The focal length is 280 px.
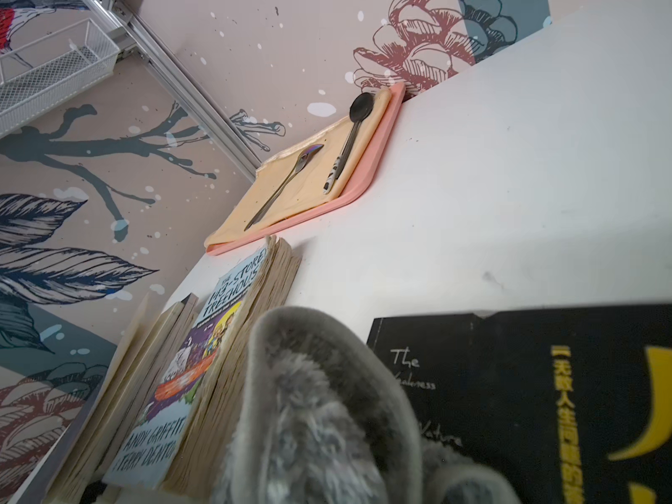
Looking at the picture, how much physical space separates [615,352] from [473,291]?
0.197 feet

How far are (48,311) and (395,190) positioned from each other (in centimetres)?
56.8

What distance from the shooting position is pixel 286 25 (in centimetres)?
42.9

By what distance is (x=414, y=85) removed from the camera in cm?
40.6

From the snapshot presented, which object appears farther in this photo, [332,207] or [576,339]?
[332,207]

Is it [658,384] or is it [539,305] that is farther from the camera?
[539,305]

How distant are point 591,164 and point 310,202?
10.13 inches

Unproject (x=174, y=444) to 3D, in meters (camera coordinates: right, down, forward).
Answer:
(-0.094, 0.105, 0.167)

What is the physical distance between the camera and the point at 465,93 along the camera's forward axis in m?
0.305

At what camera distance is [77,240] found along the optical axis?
0.488 metres

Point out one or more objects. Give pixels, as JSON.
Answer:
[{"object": "grey cloth", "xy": [313, 436]}]

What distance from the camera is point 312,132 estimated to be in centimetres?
56.6

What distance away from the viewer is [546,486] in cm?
7.7

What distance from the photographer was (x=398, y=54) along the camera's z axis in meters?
0.386

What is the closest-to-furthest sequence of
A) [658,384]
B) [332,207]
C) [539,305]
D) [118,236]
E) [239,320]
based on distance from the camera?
[658,384] → [539,305] → [239,320] → [332,207] → [118,236]

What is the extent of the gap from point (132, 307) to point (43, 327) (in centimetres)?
11.7

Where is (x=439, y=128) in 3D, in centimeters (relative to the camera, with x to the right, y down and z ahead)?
(10.6, -11.8, 28.7)

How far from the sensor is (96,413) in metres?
0.244
